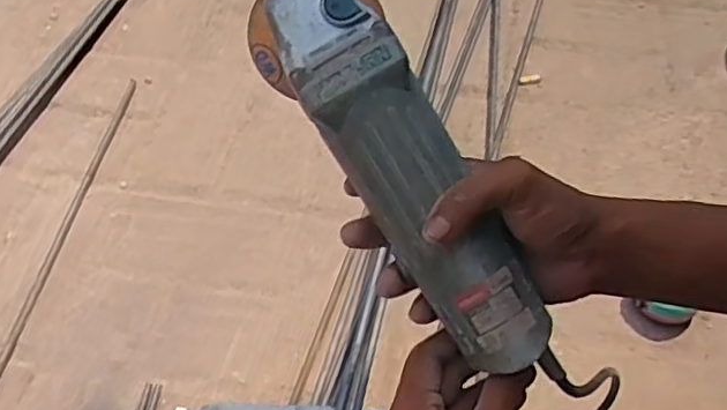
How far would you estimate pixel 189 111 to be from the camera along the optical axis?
36.40 inches

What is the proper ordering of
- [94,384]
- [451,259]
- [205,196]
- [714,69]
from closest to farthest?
[451,259] → [94,384] → [205,196] → [714,69]

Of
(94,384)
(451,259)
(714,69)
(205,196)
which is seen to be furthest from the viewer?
(714,69)

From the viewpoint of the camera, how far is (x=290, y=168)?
84.8 centimetres

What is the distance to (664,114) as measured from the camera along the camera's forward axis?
2.932 ft

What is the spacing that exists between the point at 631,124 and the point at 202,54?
57.7cm

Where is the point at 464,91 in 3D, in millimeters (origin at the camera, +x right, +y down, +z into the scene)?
(132, -148, 926)

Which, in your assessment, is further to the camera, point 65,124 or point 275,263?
point 65,124

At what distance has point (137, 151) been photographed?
2.899ft

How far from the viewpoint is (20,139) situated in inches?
35.44

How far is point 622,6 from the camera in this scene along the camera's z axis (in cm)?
103.1

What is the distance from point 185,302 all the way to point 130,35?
454 mm

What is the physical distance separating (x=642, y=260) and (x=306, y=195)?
48.0cm

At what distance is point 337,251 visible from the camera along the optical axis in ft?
2.532

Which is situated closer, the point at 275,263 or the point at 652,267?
the point at 652,267

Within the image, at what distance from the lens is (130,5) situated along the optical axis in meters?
1.046

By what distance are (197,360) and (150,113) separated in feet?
1.166

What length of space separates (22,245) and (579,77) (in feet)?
2.327

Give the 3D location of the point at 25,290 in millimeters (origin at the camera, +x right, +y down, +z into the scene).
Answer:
(-351, 88, 774)

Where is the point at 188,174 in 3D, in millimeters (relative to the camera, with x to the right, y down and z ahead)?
(-205, -36, 856)

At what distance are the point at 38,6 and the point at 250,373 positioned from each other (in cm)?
69.2

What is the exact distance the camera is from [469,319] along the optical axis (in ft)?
1.285
